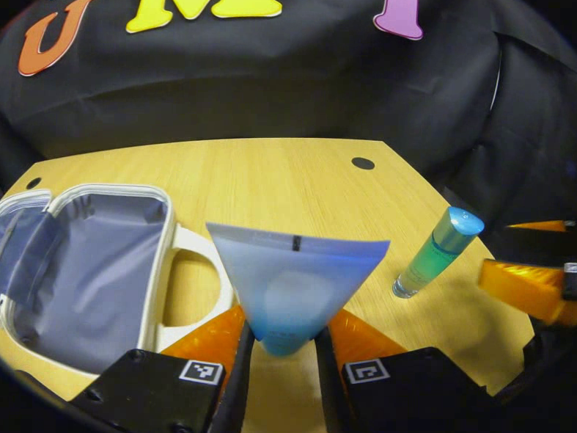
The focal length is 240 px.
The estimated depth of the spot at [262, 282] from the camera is 7.7 cm.
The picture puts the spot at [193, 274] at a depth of 26.1 cm.
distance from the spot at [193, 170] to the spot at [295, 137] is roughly 26.8 cm
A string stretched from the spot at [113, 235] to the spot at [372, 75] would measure 62.3 cm.
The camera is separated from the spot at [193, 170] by 41.5 cm.
